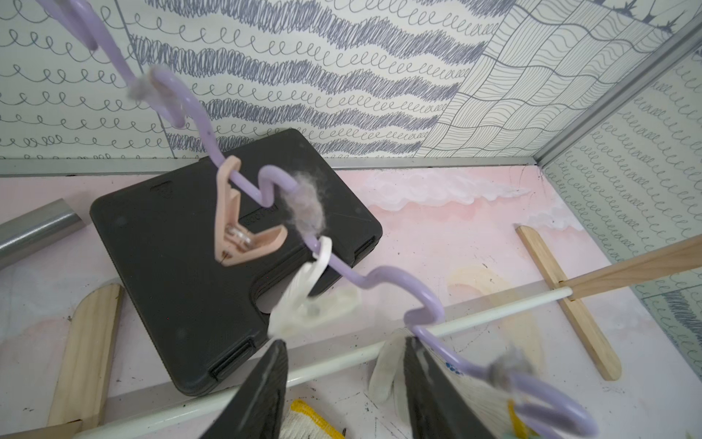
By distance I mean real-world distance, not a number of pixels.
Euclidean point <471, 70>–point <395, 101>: 11.8 cm.
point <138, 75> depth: 25.7 cm.
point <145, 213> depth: 22.3 cm.
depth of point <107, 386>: 20.6 cm.
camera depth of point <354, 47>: 29.3 cm.
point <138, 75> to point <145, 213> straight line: 14.4 cm.
